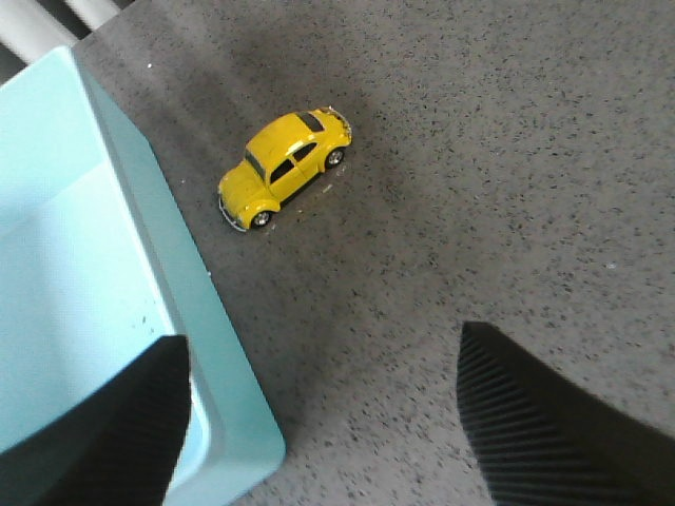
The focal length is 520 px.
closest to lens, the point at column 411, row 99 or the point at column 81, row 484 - The point at column 81, row 484.
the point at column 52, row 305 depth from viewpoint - 0.407 metres.
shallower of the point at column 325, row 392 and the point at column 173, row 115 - The point at column 325, row 392.
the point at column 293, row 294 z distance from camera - 0.348 metres.
